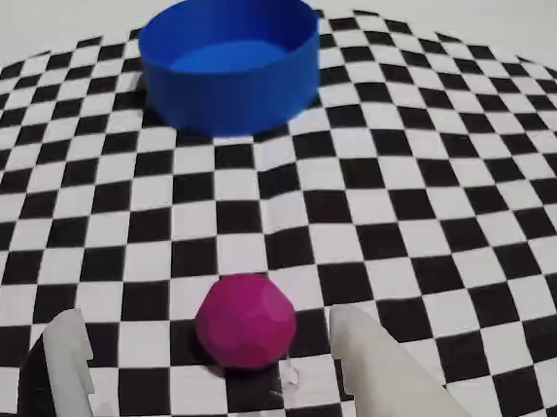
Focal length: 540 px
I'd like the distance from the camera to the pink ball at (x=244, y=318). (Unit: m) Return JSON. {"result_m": 0.166}
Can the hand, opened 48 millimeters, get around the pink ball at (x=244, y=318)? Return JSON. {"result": true}
